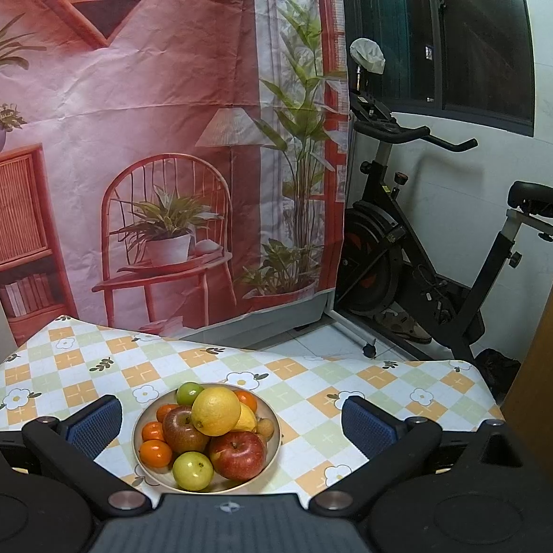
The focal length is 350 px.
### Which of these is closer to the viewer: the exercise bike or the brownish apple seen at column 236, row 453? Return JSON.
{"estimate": "brownish apple"}

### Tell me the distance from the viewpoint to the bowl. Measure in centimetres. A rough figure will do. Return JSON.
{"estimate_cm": 39}

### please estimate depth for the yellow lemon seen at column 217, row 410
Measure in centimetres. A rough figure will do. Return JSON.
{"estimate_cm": 39}

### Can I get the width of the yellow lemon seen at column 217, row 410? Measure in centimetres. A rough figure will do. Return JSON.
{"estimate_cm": 6}

